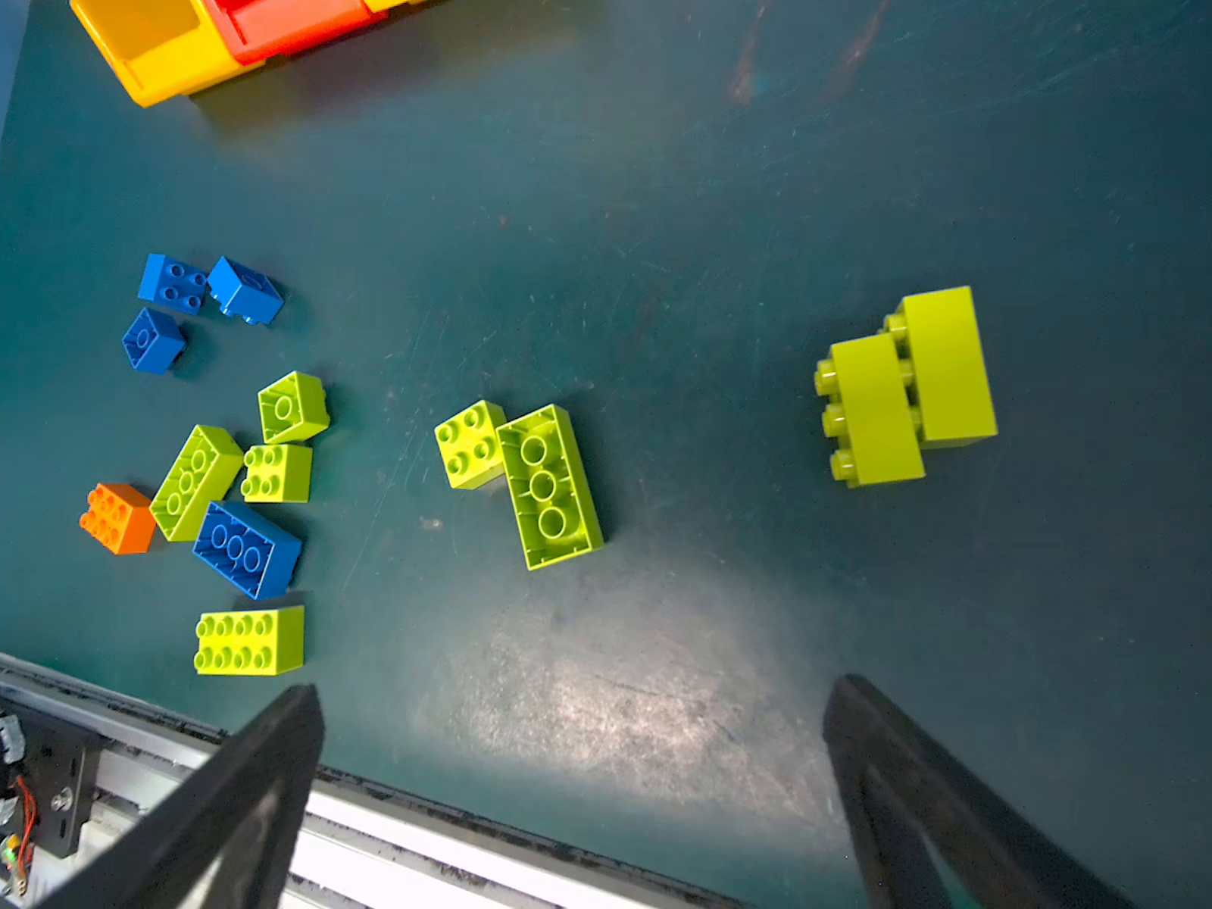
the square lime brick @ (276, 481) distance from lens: 11.6 inches
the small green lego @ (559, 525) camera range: 9.2 inches
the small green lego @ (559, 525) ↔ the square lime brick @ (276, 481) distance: 6.9 inches
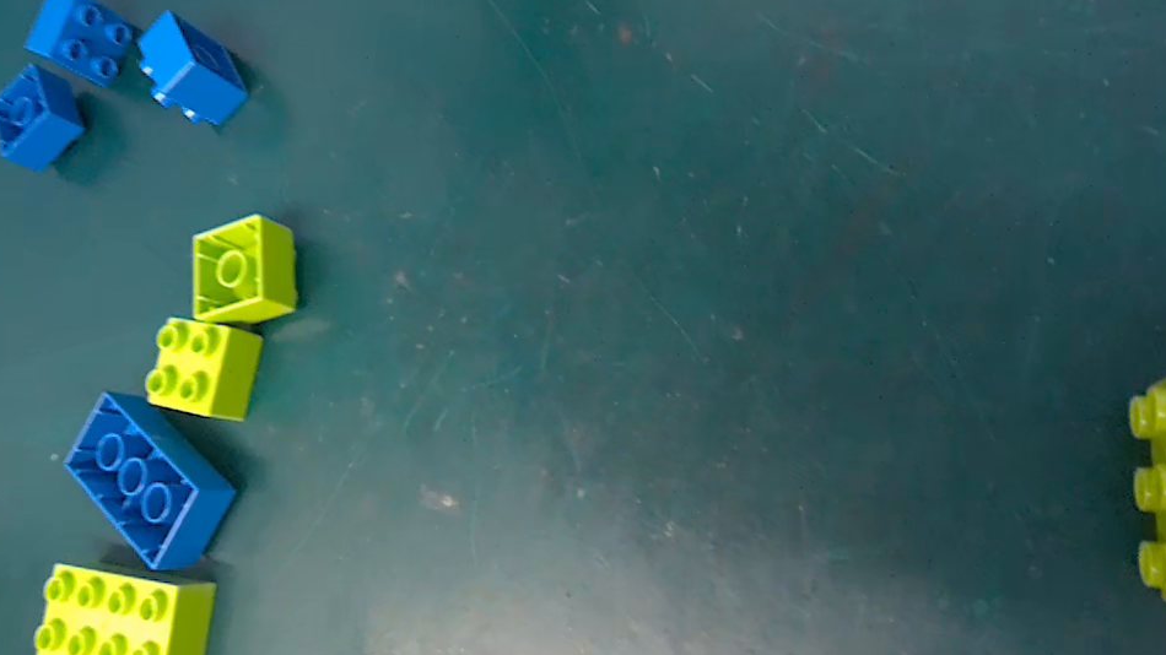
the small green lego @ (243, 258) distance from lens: 12.0 inches
